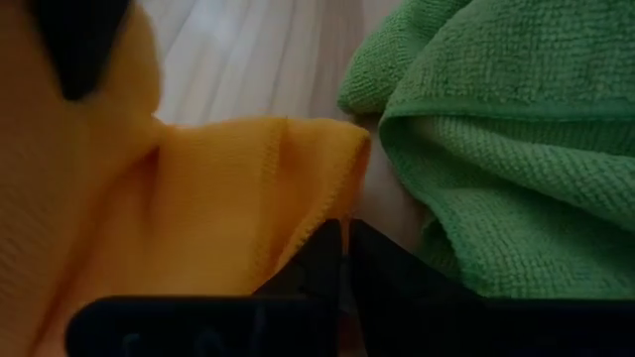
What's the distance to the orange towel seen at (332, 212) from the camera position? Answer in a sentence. In camera coordinates, the orange towel seen at (332, 212) has a depth of 108 mm.
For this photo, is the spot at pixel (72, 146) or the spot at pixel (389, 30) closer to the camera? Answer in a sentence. Of the spot at pixel (72, 146) and the spot at pixel (389, 30), the one in front from the camera's view is the spot at pixel (72, 146).
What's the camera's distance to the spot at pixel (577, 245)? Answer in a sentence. The z-distance from the camera to the spot at pixel (577, 245) is 80 mm.
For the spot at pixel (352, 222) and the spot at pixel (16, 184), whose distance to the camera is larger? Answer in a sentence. Measured from the camera, the farther of the spot at pixel (352, 222) and the spot at pixel (16, 184) is the spot at pixel (352, 222).
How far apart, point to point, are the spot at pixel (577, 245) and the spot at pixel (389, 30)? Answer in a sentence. From the spot at pixel (577, 245) to the spot at pixel (389, 30) it is 109 mm.
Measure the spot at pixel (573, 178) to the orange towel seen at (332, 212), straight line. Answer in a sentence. The vector from the spot at pixel (573, 178) to the orange towel seen at (332, 212) has a length of 66 mm.
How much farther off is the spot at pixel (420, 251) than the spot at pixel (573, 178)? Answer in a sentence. From the viewpoint, the spot at pixel (420, 251) is farther than the spot at pixel (573, 178) by approximately 33 mm.
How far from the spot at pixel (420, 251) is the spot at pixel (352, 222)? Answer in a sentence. The straight-line distance between the spot at pixel (352, 222) and the spot at pixel (420, 251) is 28 mm.
